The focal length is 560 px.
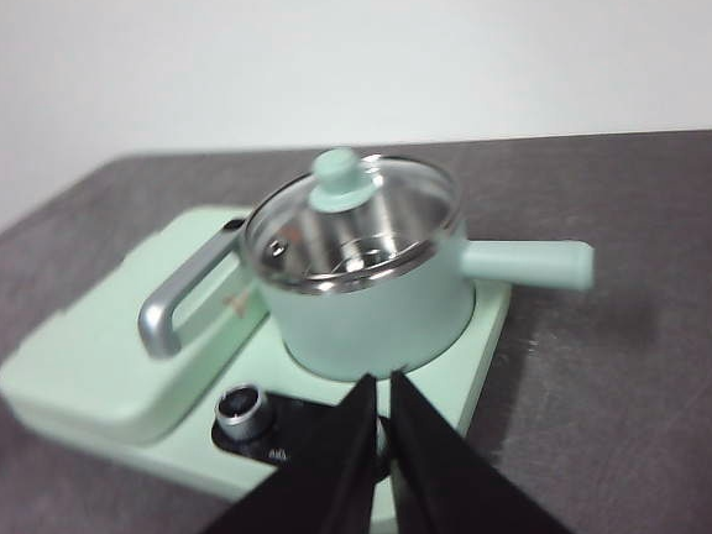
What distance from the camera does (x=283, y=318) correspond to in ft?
1.253

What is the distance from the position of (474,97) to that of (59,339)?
562 mm

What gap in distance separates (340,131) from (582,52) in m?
0.362

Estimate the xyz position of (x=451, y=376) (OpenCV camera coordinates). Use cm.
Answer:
(6.3, 7.2, 36.6)

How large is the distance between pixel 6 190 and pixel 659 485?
1412 mm

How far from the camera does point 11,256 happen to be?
2.667ft

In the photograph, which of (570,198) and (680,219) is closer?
(680,219)

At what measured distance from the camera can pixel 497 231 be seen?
1.893 feet

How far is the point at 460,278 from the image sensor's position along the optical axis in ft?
1.219

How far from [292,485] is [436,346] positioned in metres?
0.307

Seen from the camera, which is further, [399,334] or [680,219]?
[680,219]

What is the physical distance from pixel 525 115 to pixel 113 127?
758 millimetres

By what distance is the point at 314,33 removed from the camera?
2.561 ft

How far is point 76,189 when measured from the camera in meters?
0.973

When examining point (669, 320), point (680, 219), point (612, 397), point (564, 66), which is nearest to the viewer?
point (612, 397)

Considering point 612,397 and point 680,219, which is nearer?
point 612,397

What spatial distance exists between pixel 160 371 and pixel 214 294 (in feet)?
0.249

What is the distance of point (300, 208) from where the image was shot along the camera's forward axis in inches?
16.68

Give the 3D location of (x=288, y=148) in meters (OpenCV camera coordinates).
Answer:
(-0.109, -0.191, 0.904)

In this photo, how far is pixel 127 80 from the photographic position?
38.31 inches

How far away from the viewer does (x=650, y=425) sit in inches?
14.24

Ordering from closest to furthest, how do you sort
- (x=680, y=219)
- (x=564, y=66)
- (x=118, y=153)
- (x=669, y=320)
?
(x=669, y=320) < (x=680, y=219) < (x=564, y=66) < (x=118, y=153)

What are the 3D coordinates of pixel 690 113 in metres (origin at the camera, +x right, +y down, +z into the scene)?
(0.393, -0.181, 0.640)
